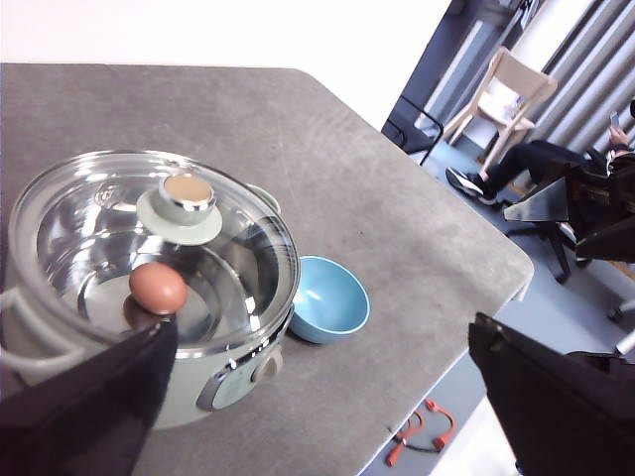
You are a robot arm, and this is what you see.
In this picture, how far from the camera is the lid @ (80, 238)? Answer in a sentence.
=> The range from the camera to the lid @ (80, 238) is 16.2 in.
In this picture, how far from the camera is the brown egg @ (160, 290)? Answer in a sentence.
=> The range from the camera to the brown egg @ (160, 290) is 16.4 in.
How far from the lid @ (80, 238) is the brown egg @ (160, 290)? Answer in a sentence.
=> A string stretched from the brown egg @ (160, 290) to the lid @ (80, 238) would measure 3.3 in.
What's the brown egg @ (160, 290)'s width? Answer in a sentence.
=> Measured across, the brown egg @ (160, 290) comes to 2.1 in.
